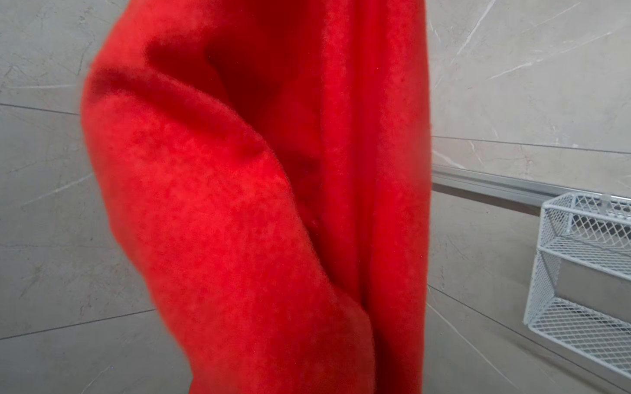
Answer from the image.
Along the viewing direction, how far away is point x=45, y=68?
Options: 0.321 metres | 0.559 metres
0.321 metres
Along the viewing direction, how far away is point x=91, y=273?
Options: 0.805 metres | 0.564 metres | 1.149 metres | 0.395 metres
0.395 metres
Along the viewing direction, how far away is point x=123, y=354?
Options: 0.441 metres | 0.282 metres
0.441 metres
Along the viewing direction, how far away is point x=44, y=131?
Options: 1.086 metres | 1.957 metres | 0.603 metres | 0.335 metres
0.335 metres
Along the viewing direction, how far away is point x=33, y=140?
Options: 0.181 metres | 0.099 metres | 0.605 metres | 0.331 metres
0.331 metres
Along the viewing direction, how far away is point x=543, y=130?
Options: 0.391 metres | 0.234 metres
0.391 metres
